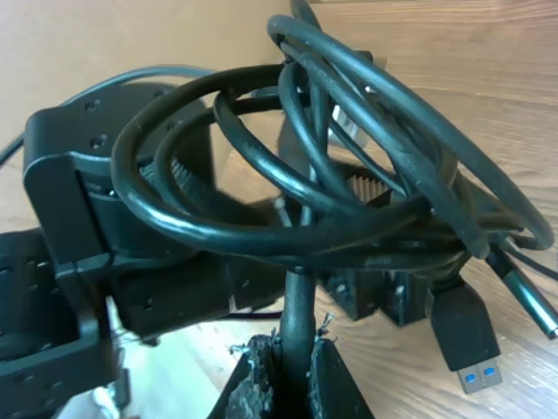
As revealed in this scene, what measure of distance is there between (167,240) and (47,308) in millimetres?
67

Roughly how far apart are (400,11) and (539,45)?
284 millimetres

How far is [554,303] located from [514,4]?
441mm

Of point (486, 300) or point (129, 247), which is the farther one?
point (486, 300)

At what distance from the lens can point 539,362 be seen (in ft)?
1.470

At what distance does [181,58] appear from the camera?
2.903 ft

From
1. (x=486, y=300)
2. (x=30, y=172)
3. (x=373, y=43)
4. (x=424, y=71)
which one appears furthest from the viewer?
(x=373, y=43)

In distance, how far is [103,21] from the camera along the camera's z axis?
779mm

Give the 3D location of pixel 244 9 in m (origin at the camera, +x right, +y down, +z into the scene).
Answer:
(-0.074, -0.438, 0.925)

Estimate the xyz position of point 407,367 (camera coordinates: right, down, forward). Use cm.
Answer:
(17.1, 20.9, 55.2)

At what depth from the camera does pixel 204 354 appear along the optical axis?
2.780 ft

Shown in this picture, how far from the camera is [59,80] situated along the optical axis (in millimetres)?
772

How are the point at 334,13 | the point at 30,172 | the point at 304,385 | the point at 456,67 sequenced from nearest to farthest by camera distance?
the point at 304,385 < the point at 30,172 < the point at 456,67 < the point at 334,13

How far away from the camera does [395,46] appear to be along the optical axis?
748 mm

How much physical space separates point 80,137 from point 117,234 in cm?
4.2

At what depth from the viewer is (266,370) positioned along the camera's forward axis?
75mm

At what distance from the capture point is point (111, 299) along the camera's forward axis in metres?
0.209

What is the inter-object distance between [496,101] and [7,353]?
0.616 metres

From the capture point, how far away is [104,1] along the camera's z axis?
0.770 metres

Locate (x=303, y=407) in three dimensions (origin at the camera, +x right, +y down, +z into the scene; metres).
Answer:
(0.005, 0.038, 0.081)

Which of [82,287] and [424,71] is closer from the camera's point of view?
[82,287]

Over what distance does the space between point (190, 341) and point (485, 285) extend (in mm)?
603

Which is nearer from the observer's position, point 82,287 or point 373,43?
point 82,287
